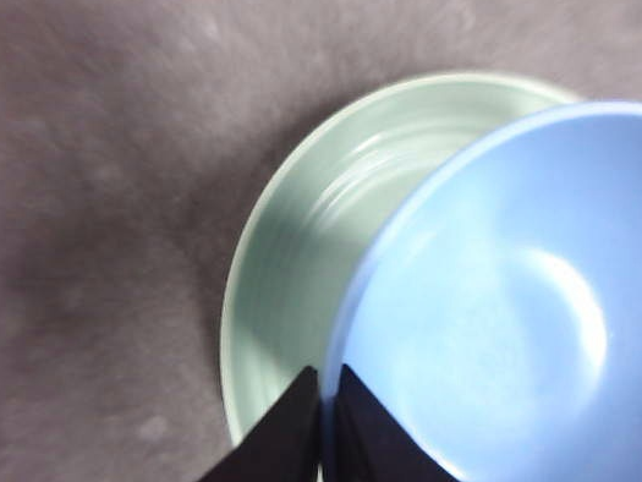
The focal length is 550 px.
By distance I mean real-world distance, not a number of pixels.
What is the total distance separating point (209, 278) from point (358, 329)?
71 mm

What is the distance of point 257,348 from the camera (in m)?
0.186

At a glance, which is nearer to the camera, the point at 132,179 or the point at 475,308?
the point at 475,308

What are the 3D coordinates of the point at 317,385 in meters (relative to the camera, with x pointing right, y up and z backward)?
(-0.001, -0.029, -0.109)

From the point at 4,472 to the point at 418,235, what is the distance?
0.151 m

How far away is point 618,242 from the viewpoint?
6.51 inches

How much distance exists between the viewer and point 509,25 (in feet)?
0.836

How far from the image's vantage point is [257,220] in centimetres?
18.5

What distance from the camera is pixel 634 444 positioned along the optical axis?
0.542ft

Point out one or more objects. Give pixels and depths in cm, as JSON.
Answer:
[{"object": "green plate", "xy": [295, 285], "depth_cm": 20.1}, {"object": "blue bowl", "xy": [527, 346], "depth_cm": 17.3}]

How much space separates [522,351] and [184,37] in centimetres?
16.9

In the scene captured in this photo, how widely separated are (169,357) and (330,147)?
9.4 cm

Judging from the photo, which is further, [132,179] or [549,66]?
[549,66]

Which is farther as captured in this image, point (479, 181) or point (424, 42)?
point (424, 42)

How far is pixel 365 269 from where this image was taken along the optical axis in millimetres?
107

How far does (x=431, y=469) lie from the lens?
7.9cm

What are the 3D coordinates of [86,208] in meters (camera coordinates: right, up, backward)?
(-0.083, 0.011, -0.199)

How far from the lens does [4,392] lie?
0.599 ft
